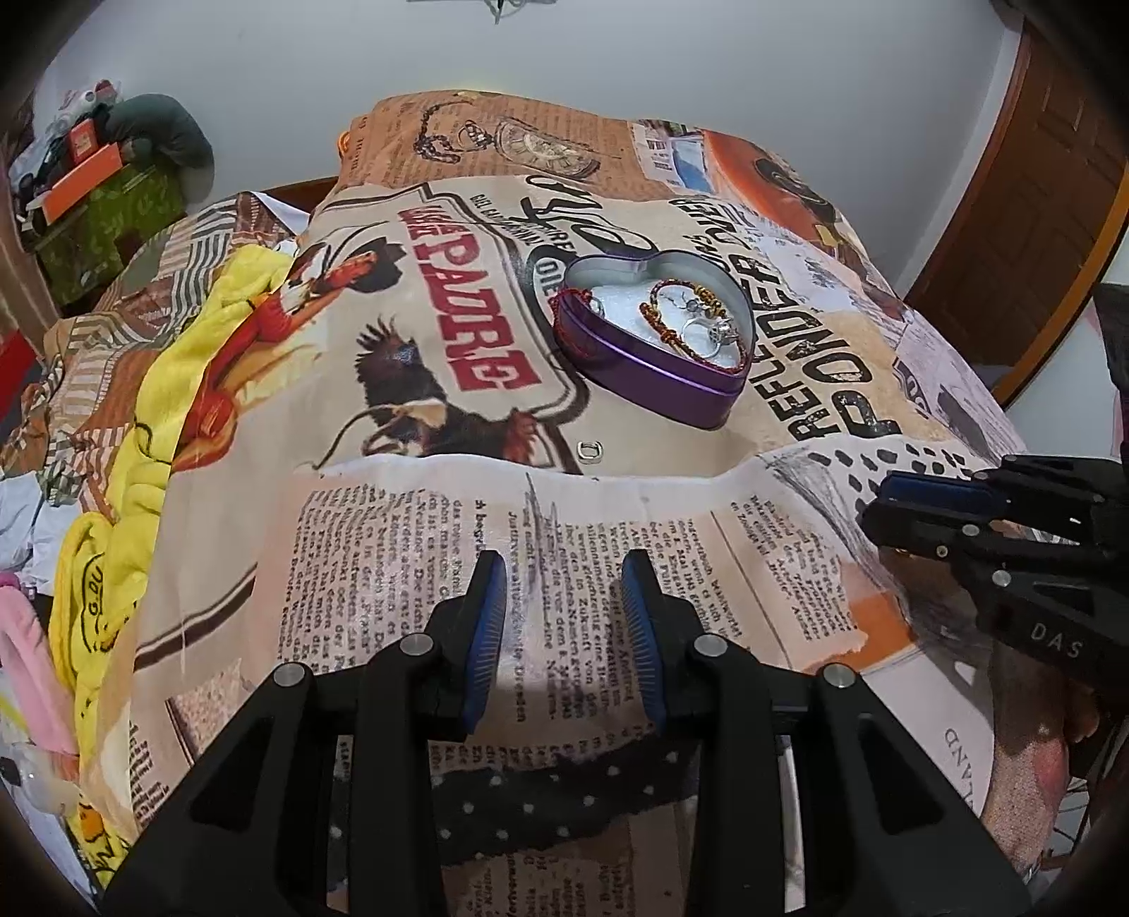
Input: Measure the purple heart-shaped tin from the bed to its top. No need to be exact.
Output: about 3 centimetres
